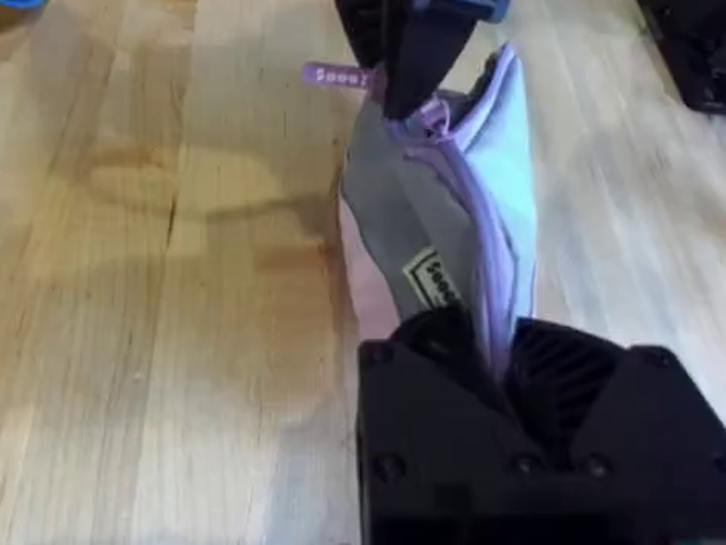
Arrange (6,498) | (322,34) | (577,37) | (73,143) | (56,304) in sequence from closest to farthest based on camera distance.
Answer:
(6,498), (56,304), (73,143), (322,34), (577,37)

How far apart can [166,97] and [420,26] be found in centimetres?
20.6

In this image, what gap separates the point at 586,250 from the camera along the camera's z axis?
13.93 inches

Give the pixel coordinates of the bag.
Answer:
(454, 177)

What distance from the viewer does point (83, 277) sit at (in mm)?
275

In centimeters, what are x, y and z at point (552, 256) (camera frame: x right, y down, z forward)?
(11.6, -1.0, 34.6)

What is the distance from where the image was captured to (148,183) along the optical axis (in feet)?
1.005

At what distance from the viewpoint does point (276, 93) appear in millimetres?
354

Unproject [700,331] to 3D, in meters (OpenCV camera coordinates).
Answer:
(0.205, 0.036, 0.345)

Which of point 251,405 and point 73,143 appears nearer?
point 251,405

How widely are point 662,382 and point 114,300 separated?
0.781ft

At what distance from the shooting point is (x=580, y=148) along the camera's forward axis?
1.290 ft

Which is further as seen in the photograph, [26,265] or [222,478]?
[26,265]

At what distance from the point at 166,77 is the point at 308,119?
3.52 inches

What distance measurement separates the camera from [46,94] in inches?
12.50

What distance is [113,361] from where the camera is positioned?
0.260 m

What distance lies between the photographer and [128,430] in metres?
0.249

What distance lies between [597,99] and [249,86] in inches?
10.00
